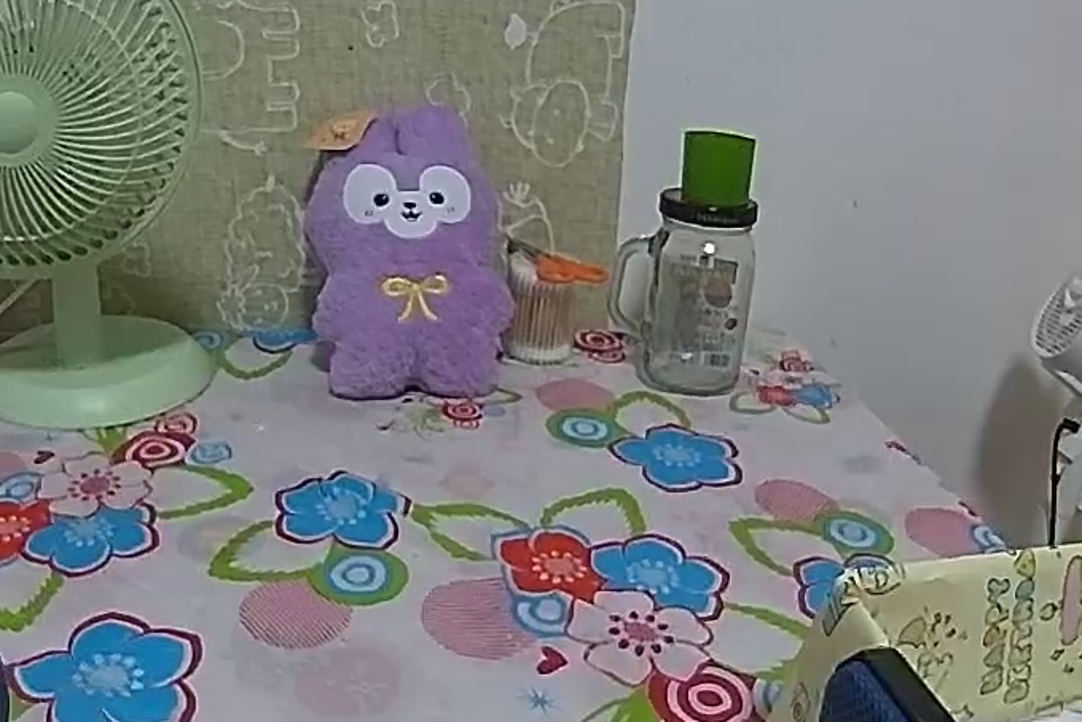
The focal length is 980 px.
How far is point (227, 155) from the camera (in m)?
0.76
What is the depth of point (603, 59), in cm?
75.4
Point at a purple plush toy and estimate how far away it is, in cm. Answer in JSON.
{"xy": [408, 252], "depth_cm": 67.6}
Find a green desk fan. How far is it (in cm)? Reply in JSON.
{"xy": [26, 141], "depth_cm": 51.0}
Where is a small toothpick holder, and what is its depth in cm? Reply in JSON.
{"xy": [544, 316], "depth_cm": 74.4}
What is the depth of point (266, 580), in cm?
47.4
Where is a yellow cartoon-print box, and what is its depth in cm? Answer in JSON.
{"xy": [1022, 667], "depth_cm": 32.9}
